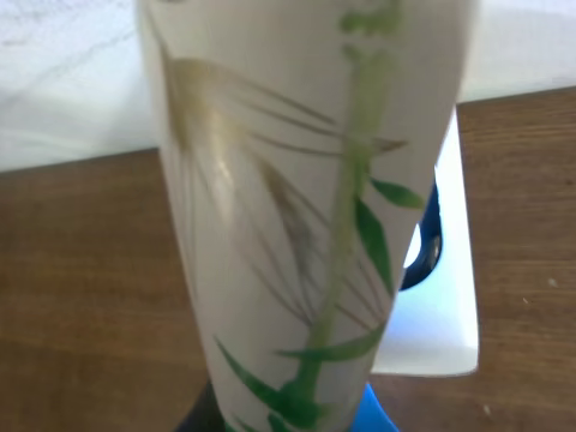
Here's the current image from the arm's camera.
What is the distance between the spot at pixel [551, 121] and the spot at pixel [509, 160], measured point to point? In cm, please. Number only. 2.7
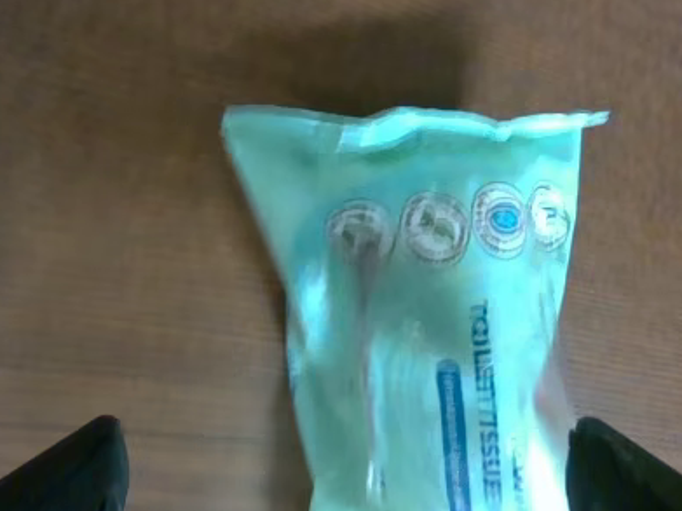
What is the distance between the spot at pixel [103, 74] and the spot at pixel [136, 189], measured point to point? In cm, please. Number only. 2.5
